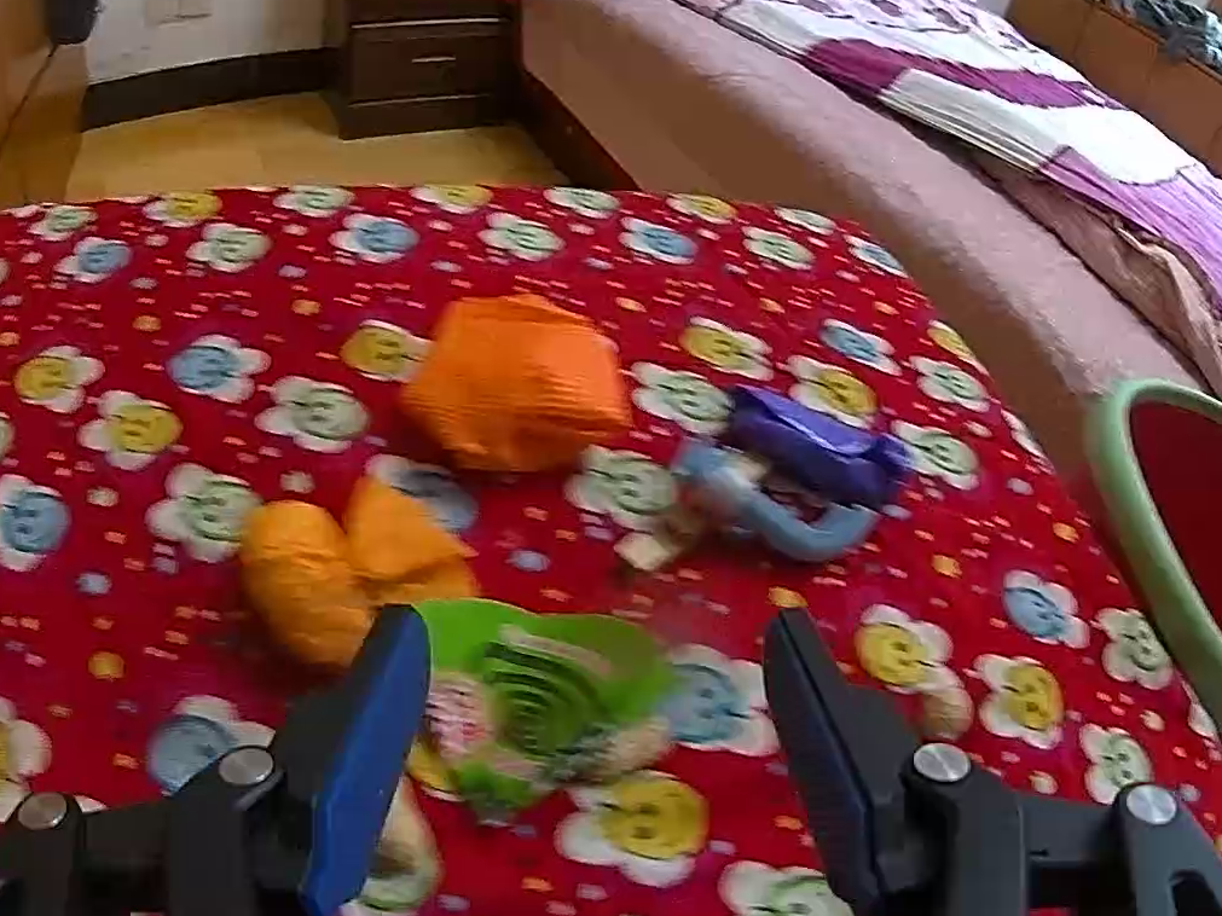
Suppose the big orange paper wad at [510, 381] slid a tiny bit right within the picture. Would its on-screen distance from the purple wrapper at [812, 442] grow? no
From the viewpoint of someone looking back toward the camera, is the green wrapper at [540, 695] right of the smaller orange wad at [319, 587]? no
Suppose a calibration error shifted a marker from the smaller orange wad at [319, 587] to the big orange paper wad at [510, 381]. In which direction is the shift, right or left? right
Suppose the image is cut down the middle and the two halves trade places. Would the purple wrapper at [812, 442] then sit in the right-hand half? no
